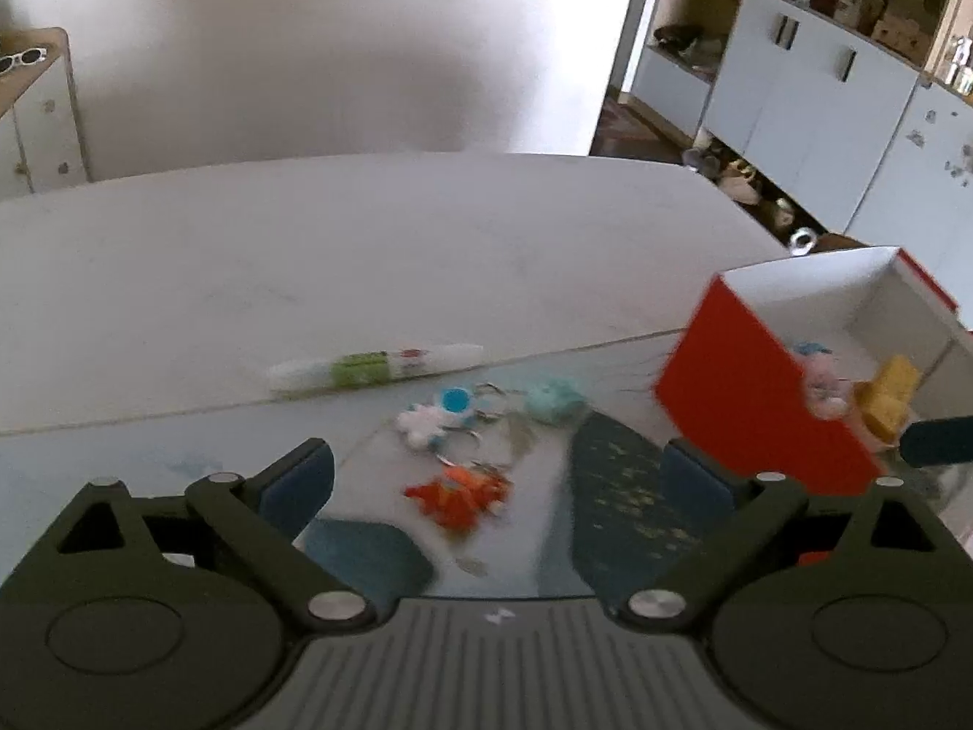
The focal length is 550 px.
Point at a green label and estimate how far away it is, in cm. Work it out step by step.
Location: (367, 369)
Endpoints: (331, 374), (389, 366)
Span in pixels = √((389 - 331)² + (374 - 366)²) = 59 px
Actual span ≈ 3.6 cm
Distance from the camera = focal length · actual span / span in pixels = 550 · 3.6 / 59 = 33.6 cm
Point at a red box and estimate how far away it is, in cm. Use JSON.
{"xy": [728, 386], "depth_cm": 30.4}
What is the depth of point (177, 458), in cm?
26.6
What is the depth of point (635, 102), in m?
2.92
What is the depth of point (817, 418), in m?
0.24
